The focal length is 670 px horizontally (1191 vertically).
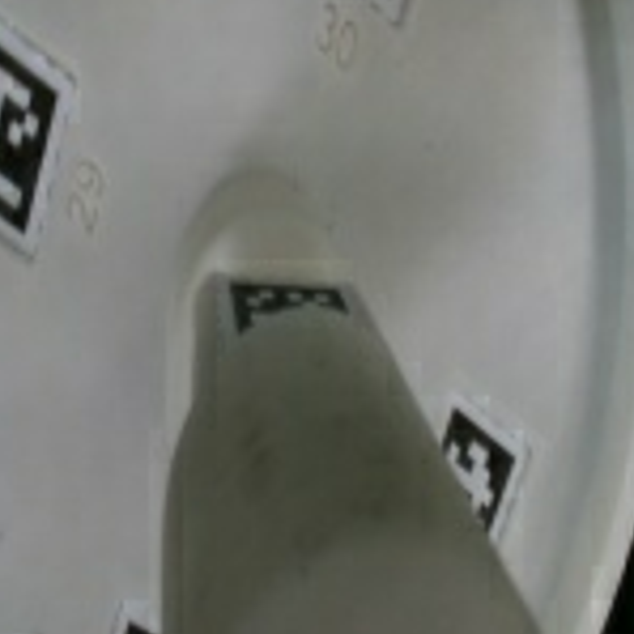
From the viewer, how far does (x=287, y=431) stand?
77 millimetres

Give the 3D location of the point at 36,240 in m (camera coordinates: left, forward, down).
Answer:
(0.064, 0.152, -0.010)

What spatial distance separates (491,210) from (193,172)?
0.244ft

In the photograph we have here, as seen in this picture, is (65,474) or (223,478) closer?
(223,478)

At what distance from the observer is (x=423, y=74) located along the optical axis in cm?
16.3

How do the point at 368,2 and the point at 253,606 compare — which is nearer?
the point at 253,606

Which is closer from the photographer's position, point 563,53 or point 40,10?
point 40,10

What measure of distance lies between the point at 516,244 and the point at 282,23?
0.222ft

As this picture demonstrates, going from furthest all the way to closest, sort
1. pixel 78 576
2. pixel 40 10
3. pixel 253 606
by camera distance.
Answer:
1. pixel 78 576
2. pixel 40 10
3. pixel 253 606

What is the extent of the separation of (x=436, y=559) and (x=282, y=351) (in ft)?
0.106

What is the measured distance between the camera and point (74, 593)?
167mm

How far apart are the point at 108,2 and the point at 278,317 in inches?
2.86

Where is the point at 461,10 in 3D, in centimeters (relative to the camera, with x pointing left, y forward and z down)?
(-3.4, 16.2, -4.1)

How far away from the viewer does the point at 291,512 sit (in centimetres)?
6.7

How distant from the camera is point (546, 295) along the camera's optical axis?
0.585 ft

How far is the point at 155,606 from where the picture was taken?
172mm

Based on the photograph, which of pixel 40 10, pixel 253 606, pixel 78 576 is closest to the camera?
pixel 253 606

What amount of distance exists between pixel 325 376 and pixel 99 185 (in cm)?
8.7

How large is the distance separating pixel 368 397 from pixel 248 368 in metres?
0.017

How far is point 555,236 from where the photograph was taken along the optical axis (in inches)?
6.92

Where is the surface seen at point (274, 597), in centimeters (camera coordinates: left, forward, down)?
(0.4, 6.2, 1.5)

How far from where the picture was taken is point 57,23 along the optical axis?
0.146m

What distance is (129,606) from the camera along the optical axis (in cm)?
17.0
